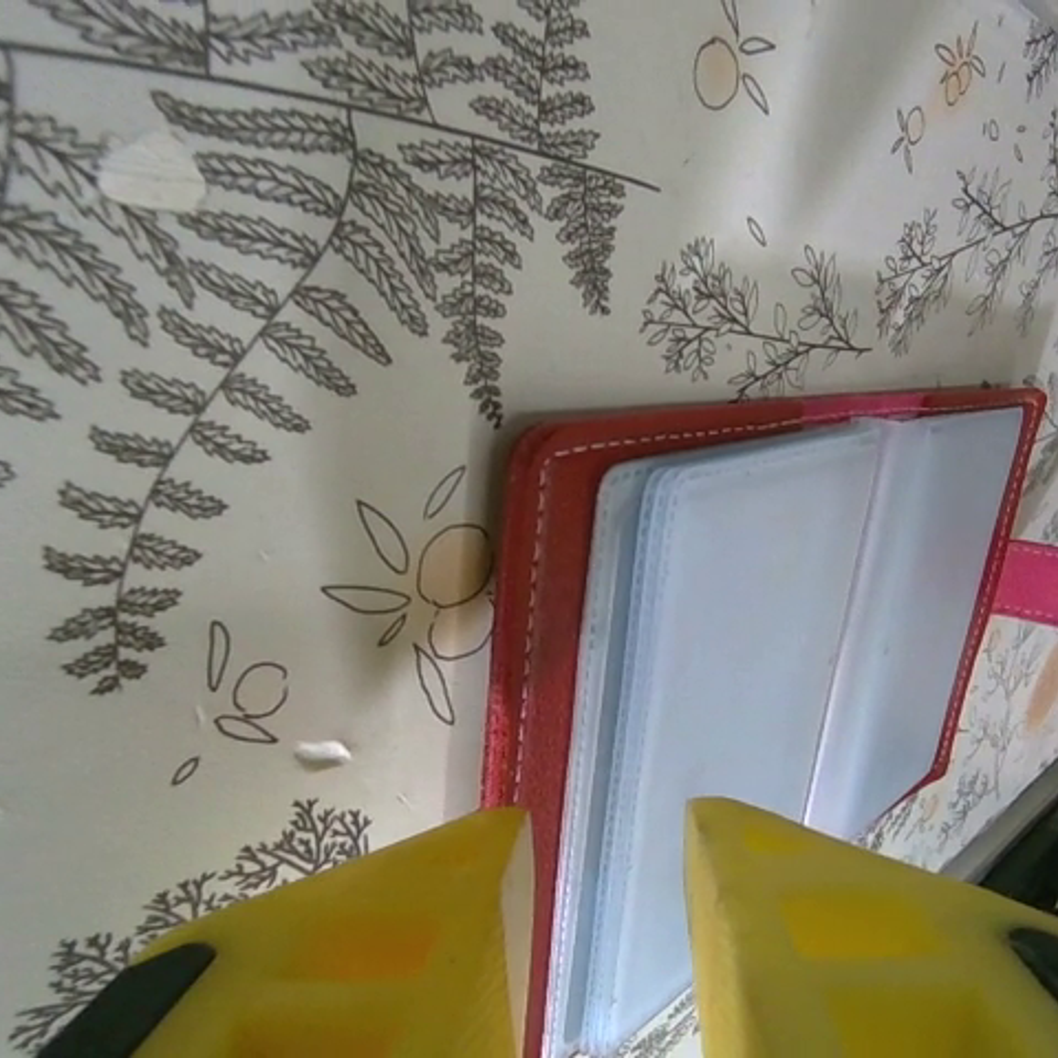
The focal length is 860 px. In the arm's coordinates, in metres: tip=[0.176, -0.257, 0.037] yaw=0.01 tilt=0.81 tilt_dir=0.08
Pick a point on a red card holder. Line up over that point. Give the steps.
Red card holder: pixel (1034, 583)
Spot straight below the gripper: (509, 777)
Error right in the picture ≈ 0.160 m
Error up in the picture ≈ -0.030 m (measured parallel to the ground, though from here the point appears above the landing spot)
Picture right, in the arm's axes = (cos(yaw), sin(yaw)) = (cos(0.01), sin(0.01)) = (1.000, 0.010)
Picture up, in the arm's axes = (-sin(yaw), cos(yaw)) = (-0.010, 1.000)
Move = error right × picture right + error up × picture up = 0.160 × (1.000, 0.010) + (-0.030) × (-0.010, 1.000) = (0.160, -0.028) m
Goal = tip + move = (0.176, -0.257) + (0.160, -0.028) = (0.336, -0.285) m
Length of the move = √(0.160² + (-0.028)²) = 0.162 m
Lined up already (within 0.02 m)? 0.162 ≥ 0.02, so no
